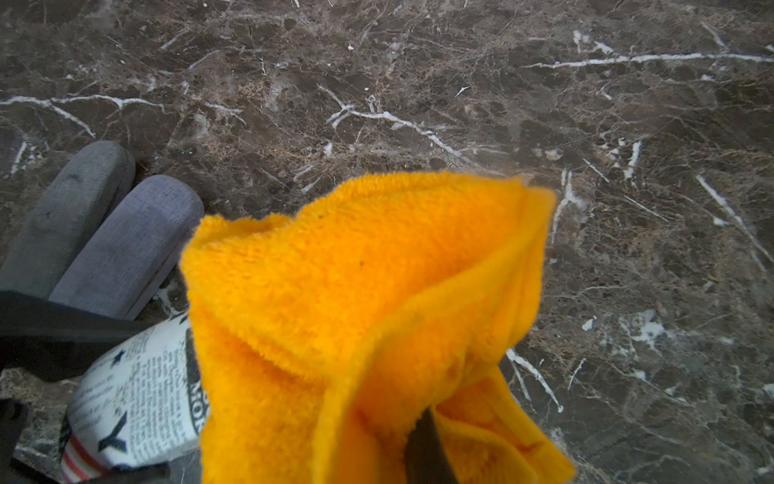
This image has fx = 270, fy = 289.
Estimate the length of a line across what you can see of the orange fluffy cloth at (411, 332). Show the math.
Real size ≈ 11.2 cm
Edges: (196, 347), (531, 324)
Apparent size = sqrt((531 - 196)^2 + (347 - 324)^2) = 336 px
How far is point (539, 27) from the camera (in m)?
0.30
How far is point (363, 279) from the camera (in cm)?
7.0
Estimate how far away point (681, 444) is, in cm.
20.3
